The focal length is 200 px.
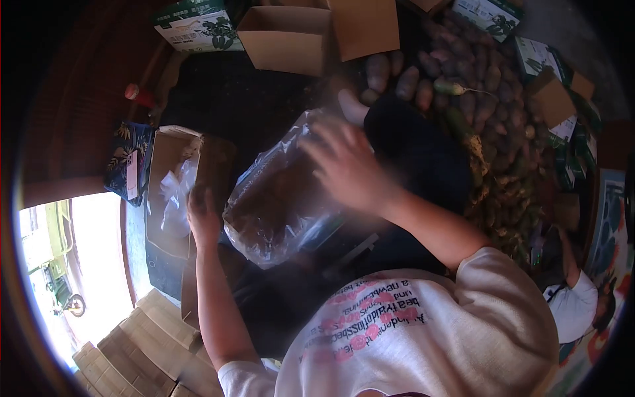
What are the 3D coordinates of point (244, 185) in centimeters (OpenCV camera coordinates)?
(-16.6, -2.3, 36.1)

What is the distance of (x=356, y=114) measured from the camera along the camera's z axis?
54.7 cm

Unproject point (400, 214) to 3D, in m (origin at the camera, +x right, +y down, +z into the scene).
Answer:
(0.091, 0.023, 0.263)

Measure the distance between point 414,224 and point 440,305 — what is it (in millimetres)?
119

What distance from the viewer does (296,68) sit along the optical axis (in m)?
0.601

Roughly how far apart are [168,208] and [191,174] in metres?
0.116

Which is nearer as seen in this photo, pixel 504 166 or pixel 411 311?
pixel 411 311

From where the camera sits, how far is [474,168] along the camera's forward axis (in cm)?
64.0

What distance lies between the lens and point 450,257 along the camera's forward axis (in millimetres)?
267

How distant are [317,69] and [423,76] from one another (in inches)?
16.71

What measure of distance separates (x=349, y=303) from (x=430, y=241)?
0.530 feet

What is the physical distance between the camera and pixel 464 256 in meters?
0.252

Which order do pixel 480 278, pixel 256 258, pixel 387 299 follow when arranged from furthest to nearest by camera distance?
1. pixel 256 258
2. pixel 387 299
3. pixel 480 278

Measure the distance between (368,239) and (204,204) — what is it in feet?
1.884

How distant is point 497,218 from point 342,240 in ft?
2.492

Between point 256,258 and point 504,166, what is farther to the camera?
point 504,166

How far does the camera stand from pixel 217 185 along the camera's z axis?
488mm

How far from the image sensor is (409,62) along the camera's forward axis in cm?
65.0

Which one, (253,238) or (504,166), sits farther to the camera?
(504,166)

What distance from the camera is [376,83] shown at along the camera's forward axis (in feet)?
2.060

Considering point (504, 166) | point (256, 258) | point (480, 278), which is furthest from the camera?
point (504, 166)

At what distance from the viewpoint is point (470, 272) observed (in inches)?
8.43

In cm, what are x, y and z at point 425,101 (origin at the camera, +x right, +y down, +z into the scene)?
(33.7, -34.6, 62.1)
